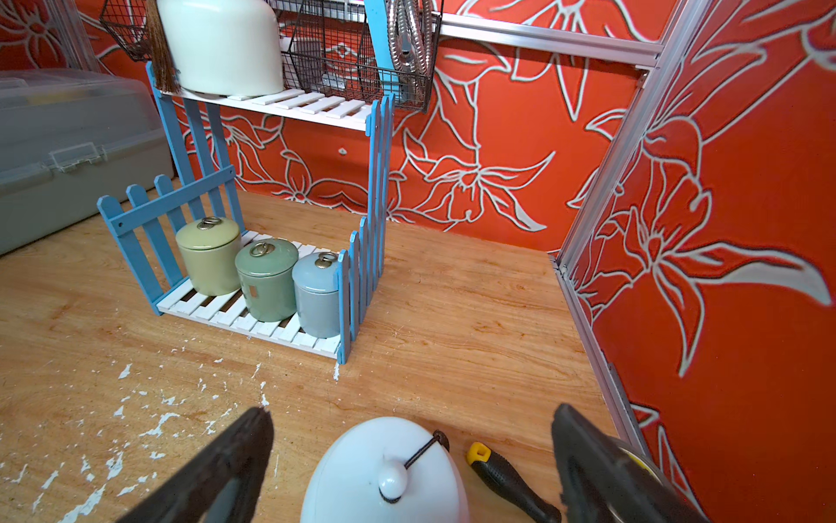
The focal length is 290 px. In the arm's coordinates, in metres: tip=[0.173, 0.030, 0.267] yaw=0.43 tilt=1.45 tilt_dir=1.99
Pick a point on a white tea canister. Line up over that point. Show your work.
White tea canister: pixel (384, 470)
Going straight down, the gripper lands: below the picture
Gap right in the picture: about -0.003 m
Gap up in the picture: about 0.035 m
Picture right, in the arm's axes = (cos(yaw), sin(yaw)) = (cos(0.43), sin(0.43)) = (0.909, 0.417)
Picture up, in the arm's axes = (-sin(yaw), cos(yaw)) = (-0.417, 0.909)
Move = gap right * picture right + gap up * picture up = -0.003 * (0.909, 0.417) + 0.035 * (-0.417, 0.909) = (-0.017, 0.031) m
Target = tip + move = (0.173, 0.030) + (-0.017, 0.031) = (0.156, 0.061) m
Length of the move = sqrt((-0.017)^2 + 0.031^2) = 0.035 m
Lined up to begin with (within 0.02 m)? 0.035 >= 0.02, so no
